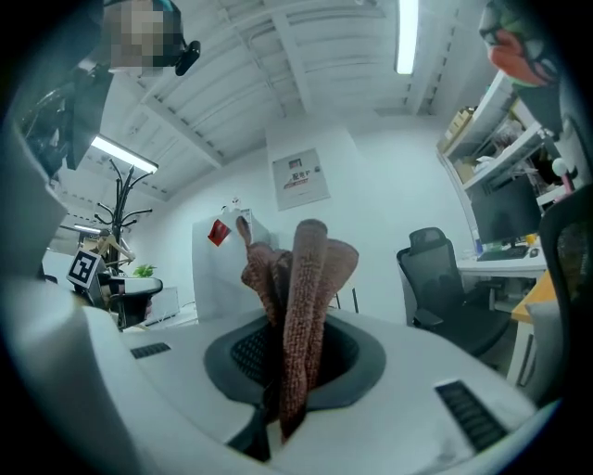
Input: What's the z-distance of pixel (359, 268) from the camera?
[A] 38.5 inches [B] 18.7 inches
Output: A
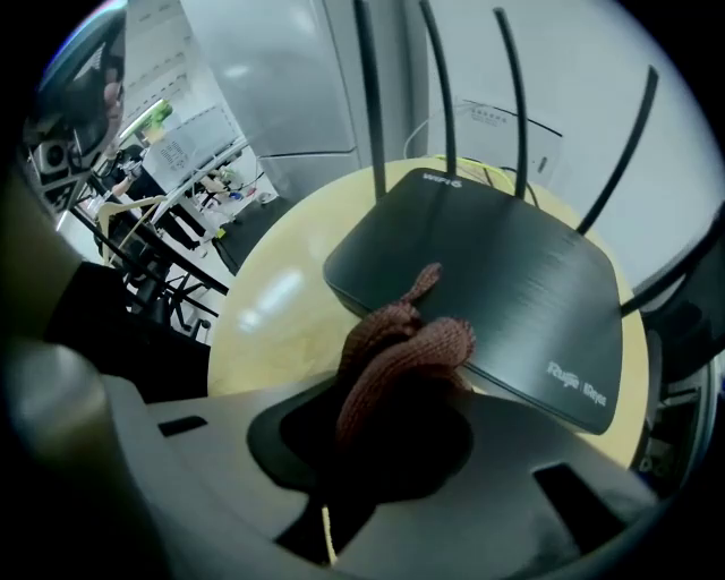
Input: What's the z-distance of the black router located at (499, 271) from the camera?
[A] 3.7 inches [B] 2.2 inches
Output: A
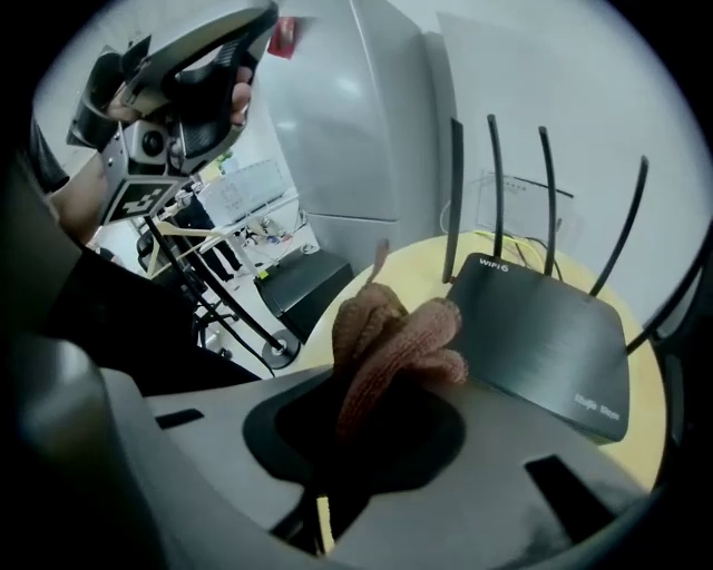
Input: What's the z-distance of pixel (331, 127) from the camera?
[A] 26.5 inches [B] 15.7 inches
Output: B
